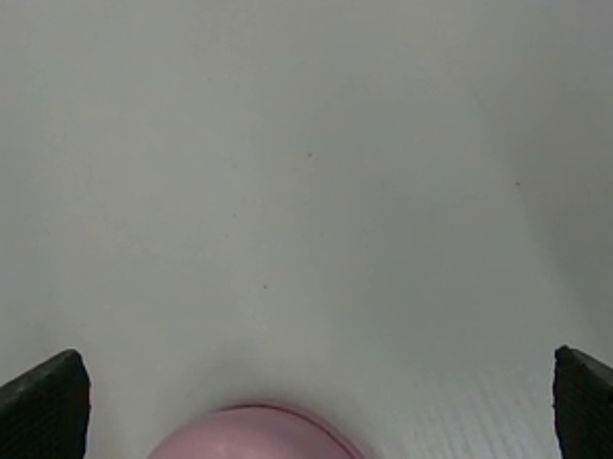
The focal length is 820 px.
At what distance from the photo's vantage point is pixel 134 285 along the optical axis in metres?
0.327

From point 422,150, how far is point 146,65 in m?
0.131

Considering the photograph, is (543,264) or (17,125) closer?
(543,264)

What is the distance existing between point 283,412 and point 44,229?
14.9cm

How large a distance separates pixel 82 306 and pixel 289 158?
0.381ft

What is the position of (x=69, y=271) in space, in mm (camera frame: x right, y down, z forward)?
(-101, 18, 348)

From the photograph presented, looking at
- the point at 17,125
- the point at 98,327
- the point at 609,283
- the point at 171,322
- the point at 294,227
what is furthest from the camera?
the point at 17,125

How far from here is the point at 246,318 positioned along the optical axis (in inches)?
11.65

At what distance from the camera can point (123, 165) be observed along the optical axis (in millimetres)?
337

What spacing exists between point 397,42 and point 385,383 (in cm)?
11.3

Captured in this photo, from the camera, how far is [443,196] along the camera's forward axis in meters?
0.259

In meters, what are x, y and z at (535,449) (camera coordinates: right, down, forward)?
(0.067, 0.065, 0.235)

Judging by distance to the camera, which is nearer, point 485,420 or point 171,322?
point 485,420

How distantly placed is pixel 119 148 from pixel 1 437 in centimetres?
24.0

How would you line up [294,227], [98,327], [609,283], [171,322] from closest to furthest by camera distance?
1. [609,283]
2. [294,227]
3. [171,322]
4. [98,327]

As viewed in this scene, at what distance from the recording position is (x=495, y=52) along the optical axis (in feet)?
0.834

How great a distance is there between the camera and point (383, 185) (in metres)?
0.271

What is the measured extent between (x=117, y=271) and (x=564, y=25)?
19.5 cm

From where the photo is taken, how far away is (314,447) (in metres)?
0.261

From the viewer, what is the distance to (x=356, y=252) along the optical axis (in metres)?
0.274

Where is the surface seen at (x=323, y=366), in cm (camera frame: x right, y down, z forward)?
(0.6, 4.7, 27.6)

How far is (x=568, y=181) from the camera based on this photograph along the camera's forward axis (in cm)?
23.8
